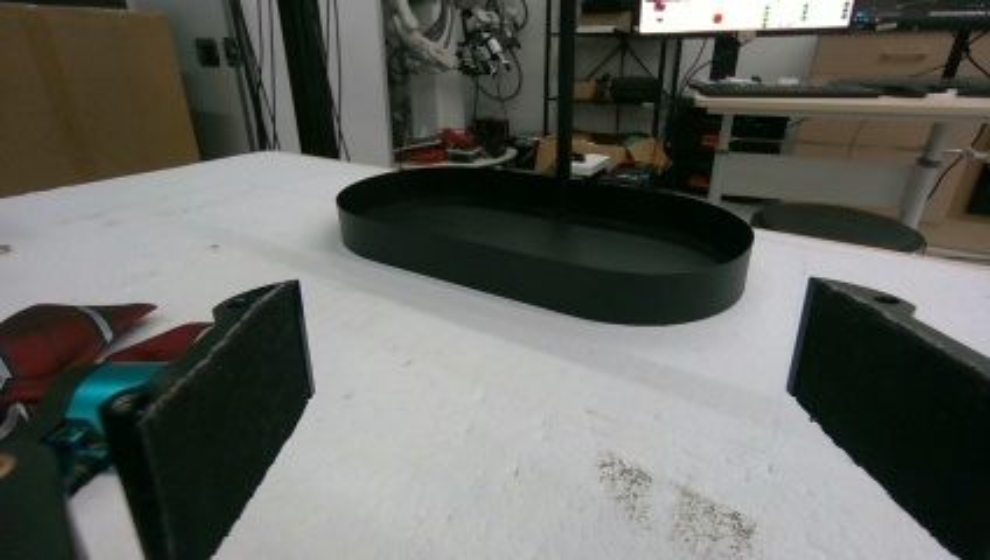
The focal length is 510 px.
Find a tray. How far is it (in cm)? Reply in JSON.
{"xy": [619, 255], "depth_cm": 35.0}
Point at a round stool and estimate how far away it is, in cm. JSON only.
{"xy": [816, 220], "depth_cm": 109.8}
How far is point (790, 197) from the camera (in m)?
1.74
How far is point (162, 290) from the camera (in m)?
0.30
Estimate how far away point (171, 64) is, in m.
1.81
